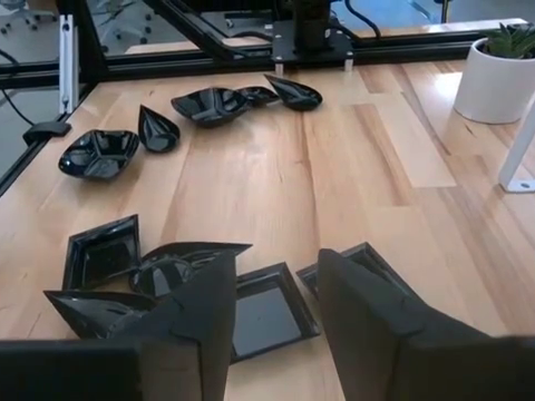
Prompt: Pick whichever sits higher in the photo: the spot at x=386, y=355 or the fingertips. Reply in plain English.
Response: In the photo, the fingertips appear higher than the spot at x=386, y=355.

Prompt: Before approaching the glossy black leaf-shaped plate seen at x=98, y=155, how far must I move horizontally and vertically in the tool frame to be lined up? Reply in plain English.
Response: Aligning the claw with the glossy black leaf-shaped plate seen at x=98, y=155 in the gripper's frame takes 17.5cm to the left and 3.6cm down.

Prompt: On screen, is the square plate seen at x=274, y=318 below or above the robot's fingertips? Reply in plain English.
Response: The square plate seen at x=274, y=318 appears below the robot's fingertips in the picture.

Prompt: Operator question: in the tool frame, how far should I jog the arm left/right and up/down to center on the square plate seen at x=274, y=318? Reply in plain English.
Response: The alignment correction needed for the square plate seen at x=274, y=318 in the gripper's own frame is 0.9cm to the right and 10.6cm down.

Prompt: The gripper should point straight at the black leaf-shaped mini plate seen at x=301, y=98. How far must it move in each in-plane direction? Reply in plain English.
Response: The gripper is lined up with the black leaf-shaped mini plate seen at x=301, y=98 once it moves 6.2cm to the right and 1.7cm up.

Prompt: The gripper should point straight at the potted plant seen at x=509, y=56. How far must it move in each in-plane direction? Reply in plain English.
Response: The gripper is lined up with the potted plant seen at x=509, y=56 once it moves 27.1cm to the right and 6.8cm up.

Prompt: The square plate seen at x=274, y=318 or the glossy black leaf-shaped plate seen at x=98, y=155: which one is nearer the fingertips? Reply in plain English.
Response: The fingertips lie closer to one of the square plate seen at x=274, y=318 and the glossy black leaf-shaped plate seen at x=98, y=155: the square plate.

